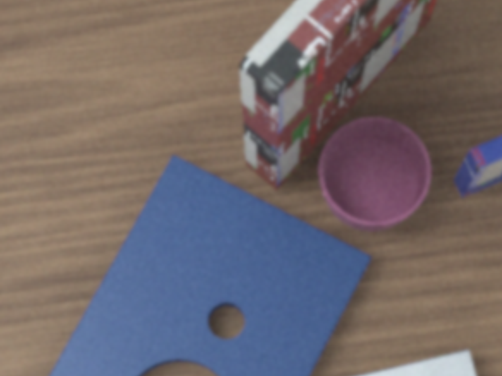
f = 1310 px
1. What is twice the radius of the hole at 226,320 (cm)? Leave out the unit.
1.2
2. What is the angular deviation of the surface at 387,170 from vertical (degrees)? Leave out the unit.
90
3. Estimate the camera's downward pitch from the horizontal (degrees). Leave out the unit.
76
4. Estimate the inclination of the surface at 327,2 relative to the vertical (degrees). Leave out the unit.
90
